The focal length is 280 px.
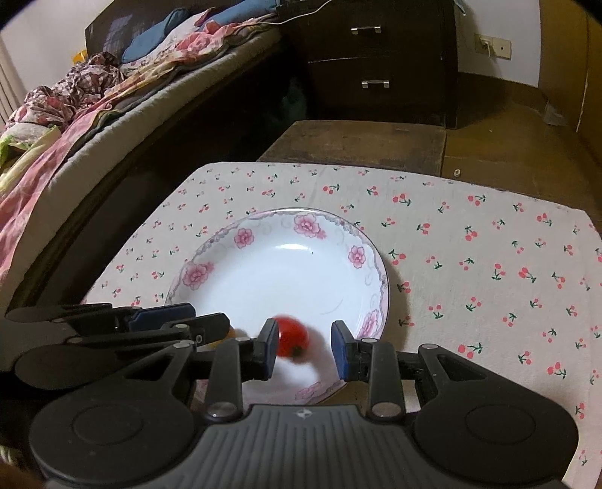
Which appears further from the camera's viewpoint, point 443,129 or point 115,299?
point 443,129

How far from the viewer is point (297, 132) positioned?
1.500ft

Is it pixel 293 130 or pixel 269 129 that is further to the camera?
pixel 269 129

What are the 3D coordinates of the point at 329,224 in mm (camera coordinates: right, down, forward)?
(23, -31, 242)

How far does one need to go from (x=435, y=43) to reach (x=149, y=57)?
1.127m

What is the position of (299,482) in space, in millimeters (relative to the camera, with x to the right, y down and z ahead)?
(-1, 37, 36)

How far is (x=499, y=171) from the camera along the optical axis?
2.114 ft

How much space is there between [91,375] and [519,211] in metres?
0.345

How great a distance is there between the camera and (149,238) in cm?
34.8

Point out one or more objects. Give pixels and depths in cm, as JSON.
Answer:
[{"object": "cherry-print cloth", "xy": [470, 263], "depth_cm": 21.1}, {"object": "dark drawer chest", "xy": [376, 56], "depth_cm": 69.4}, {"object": "red tomato", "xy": [292, 339], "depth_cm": 19.6}]

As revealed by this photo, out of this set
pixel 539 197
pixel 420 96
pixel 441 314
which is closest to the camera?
pixel 441 314

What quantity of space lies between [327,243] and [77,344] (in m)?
0.204

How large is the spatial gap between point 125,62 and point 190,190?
124.7 cm

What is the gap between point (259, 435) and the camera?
1.88 inches

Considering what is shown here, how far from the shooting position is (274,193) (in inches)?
13.34

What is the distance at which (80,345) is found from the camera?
9.5cm

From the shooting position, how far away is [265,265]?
0.851 ft

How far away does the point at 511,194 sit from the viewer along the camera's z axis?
0.233 meters
